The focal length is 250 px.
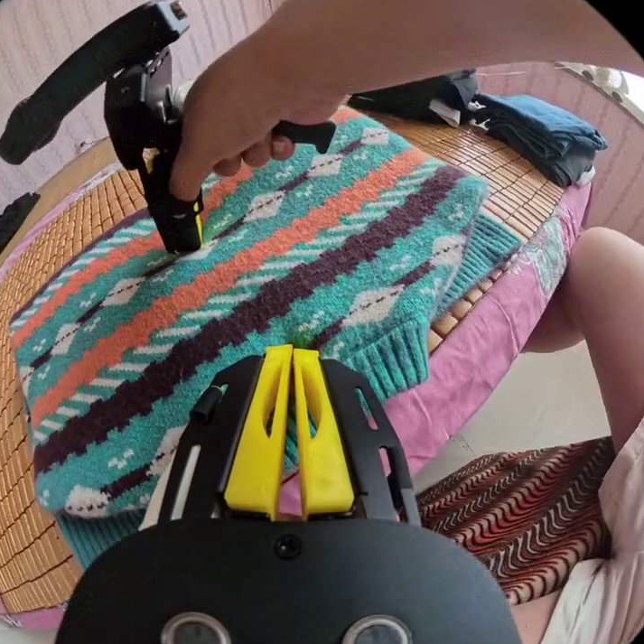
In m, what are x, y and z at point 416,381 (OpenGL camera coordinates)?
(0.064, -0.038, -0.160)

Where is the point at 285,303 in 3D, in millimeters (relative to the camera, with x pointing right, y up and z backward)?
(-26, 14, -184)

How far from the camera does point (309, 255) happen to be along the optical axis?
208 mm

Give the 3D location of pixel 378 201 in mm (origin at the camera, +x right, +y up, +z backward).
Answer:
(57, 118, -235)

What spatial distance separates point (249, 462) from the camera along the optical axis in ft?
0.211

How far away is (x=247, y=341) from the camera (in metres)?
0.169

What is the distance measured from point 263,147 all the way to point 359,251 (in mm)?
109

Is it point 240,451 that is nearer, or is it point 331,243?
point 240,451

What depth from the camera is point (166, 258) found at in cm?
21.2

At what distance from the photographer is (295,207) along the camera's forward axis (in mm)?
239

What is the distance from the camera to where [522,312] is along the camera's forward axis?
0.205m

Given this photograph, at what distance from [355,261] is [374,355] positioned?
81 mm

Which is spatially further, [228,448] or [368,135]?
[368,135]

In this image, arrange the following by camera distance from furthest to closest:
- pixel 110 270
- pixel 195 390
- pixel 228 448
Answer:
pixel 110 270
pixel 195 390
pixel 228 448

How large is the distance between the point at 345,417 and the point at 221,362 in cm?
10.9

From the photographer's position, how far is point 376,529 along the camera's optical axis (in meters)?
0.045

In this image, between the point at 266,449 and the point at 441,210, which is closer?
the point at 266,449

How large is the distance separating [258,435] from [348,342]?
0.339 ft

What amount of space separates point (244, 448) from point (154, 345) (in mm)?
147

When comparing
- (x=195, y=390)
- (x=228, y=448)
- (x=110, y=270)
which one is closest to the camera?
(x=228, y=448)

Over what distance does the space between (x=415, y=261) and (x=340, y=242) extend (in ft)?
0.214

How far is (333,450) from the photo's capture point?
72 millimetres

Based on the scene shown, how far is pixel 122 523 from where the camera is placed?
10.2 cm
